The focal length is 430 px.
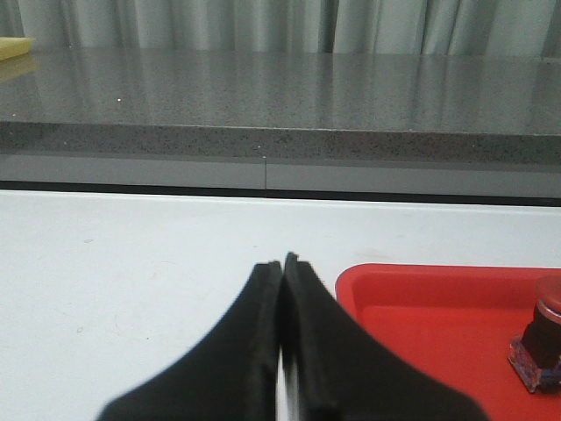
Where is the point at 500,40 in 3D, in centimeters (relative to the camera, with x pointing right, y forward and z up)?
(56.1, 110.8, 38.4)

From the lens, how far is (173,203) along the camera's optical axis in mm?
554

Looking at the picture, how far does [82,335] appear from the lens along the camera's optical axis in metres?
0.35

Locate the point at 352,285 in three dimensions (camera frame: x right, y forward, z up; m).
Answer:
(0.061, 0.364, -0.080)

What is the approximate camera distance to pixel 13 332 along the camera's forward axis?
1.147 feet

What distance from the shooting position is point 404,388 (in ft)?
0.21

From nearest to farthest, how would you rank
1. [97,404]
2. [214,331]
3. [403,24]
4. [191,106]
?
[214,331] → [97,404] → [191,106] → [403,24]

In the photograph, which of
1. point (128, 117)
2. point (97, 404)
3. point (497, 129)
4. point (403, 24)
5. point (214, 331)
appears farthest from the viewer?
point (403, 24)

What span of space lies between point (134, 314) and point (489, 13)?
1102 millimetres

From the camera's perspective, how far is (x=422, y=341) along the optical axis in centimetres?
34.4

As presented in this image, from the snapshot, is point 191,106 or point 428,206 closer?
point 428,206

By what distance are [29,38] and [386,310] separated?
1.17 meters

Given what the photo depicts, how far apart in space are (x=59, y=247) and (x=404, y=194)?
416 millimetres

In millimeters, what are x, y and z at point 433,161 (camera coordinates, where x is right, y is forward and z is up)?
(187, 530, 36)

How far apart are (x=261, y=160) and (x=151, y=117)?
0.16 metres

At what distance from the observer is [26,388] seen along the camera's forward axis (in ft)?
0.99

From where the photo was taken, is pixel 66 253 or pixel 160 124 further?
pixel 160 124

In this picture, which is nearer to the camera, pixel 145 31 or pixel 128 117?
pixel 128 117

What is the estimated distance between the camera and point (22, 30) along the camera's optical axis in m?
1.13

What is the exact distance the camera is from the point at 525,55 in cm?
108.5

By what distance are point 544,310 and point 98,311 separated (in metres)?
0.34

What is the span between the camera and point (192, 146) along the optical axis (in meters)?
0.54

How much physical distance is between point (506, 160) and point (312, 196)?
240mm
